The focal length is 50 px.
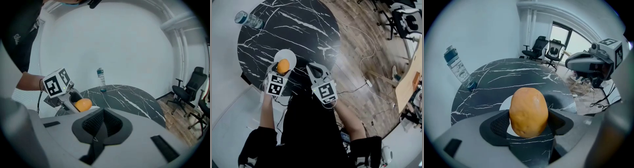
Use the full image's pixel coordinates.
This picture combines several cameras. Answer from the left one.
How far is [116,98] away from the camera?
14.92 inches

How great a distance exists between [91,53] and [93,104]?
68.1 cm

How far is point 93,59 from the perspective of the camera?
67.7cm

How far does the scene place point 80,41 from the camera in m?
0.59

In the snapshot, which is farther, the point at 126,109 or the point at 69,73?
the point at 69,73

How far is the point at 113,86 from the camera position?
65.3cm

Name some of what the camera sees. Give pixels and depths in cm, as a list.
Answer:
- blue cap [100,71]: 48.8 cm

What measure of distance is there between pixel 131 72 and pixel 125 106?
0.63 m

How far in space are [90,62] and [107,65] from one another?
0.27 metres

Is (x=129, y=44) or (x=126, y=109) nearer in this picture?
(x=126, y=109)

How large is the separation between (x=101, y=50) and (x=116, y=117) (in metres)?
0.78

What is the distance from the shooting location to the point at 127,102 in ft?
1.04

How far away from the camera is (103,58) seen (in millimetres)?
677

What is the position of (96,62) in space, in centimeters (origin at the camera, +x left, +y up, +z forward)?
(13.2, 29.9, 69.0)

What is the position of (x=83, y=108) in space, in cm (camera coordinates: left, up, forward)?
(9.0, -10.5, 18.2)

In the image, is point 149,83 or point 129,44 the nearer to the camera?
point 129,44

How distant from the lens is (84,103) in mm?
193

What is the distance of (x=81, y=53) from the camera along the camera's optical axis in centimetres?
64.5
